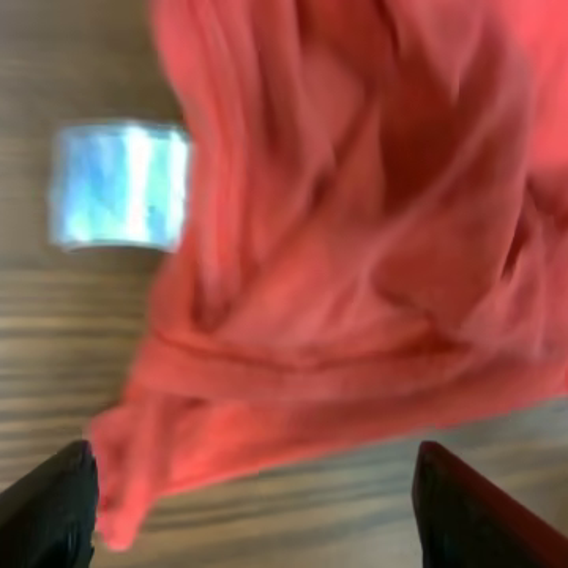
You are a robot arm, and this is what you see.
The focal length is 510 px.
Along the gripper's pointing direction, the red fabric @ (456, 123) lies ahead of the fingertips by 9.3 cm.
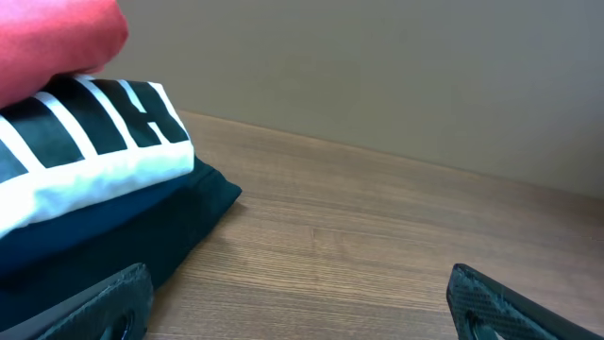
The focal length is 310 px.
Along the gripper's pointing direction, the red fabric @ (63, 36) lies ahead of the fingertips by 12.8 cm.
